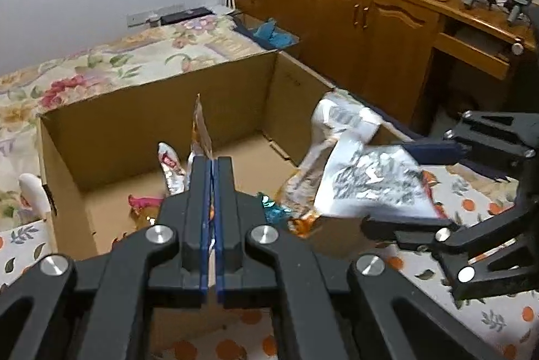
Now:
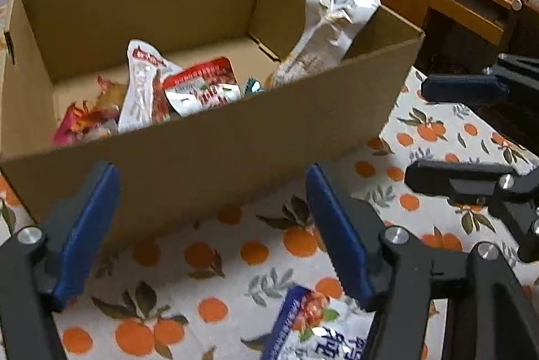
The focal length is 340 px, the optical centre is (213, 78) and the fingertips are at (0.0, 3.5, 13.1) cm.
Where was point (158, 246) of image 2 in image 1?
[195, 346]
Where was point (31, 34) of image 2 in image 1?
[58, 158]
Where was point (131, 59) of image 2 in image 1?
[163, 166]
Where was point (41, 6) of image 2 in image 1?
[66, 130]
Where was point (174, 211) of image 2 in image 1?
[205, 318]
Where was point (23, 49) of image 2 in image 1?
[55, 180]
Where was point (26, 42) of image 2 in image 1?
[56, 169]
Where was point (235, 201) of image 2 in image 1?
[254, 306]
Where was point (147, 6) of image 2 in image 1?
[166, 116]
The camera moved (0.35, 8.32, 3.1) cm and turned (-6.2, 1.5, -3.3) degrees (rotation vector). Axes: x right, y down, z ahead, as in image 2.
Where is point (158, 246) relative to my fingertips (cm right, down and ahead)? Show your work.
Same point in image 1: (195, 346)
Lens distortion: too large to triangulate
Estimated depth ~ 21.5 cm
Right of the camera ~ -3.8 cm
Down from the camera ~ 11.7 cm
Offset = (right, down, depth) - fingertips = (-3.8, 11.7, 21.5) - (0.0, 3.5, 13.1) = (-3.8, 8.2, 8.4) cm
Between the fingers? no
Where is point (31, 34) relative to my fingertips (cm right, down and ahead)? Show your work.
Same point in image 1: (58, 158)
Lens distortion: too large to triangulate
Estimated depth ~ 30.0 cm
Right of the camera ~ -18.1 cm
Down from the camera ~ -4.4 cm
Offset = (right, down, depth) - fingertips = (-18.1, -4.4, 30.0) - (0.0, 3.5, 13.1) = (-18.1, -7.9, 16.9) cm
Between the fingers? no
